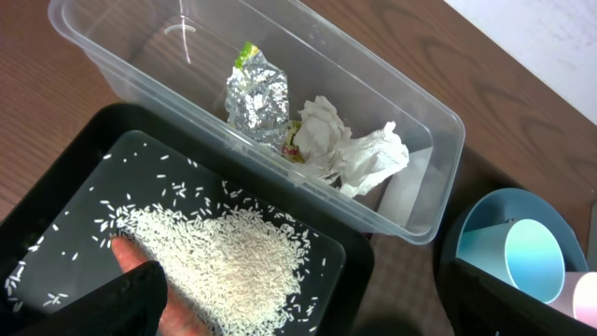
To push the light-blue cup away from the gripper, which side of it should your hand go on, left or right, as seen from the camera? Left.
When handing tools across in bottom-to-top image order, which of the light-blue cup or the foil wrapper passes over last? The foil wrapper.
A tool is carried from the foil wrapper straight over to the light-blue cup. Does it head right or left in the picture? Right.
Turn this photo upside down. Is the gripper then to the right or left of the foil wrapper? Left.
